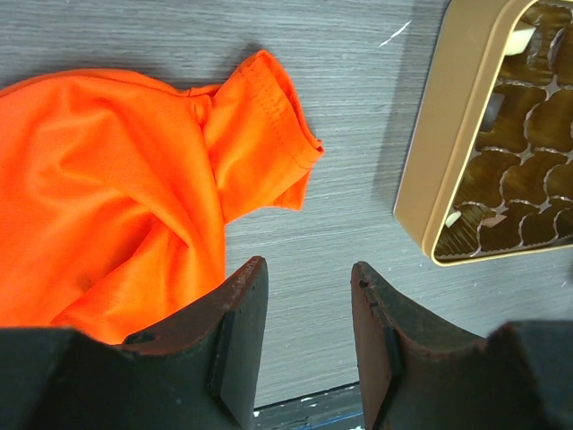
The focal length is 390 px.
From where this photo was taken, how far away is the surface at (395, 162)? Maybe 289 mm.
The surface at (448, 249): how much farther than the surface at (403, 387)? 220 mm farther.
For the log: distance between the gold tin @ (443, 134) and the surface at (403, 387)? Roughly 216 mm in a straight line.
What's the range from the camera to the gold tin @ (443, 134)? Somewhere near 243 mm.
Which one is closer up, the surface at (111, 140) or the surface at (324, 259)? Looks like the surface at (111, 140).
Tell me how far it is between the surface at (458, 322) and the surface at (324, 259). About 229 mm apart.
